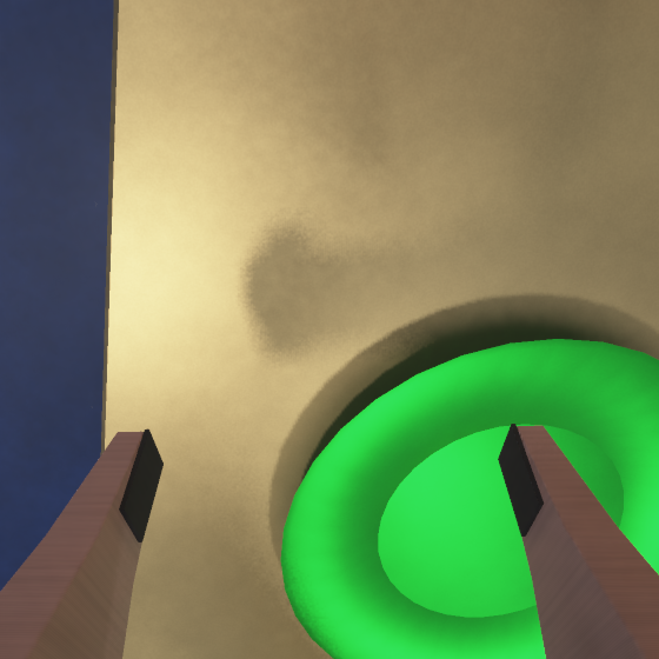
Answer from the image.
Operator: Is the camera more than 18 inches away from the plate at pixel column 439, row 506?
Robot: no
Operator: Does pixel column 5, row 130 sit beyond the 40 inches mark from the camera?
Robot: no
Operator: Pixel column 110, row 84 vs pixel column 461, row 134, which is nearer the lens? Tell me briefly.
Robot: Pixel column 461, row 134, I think.
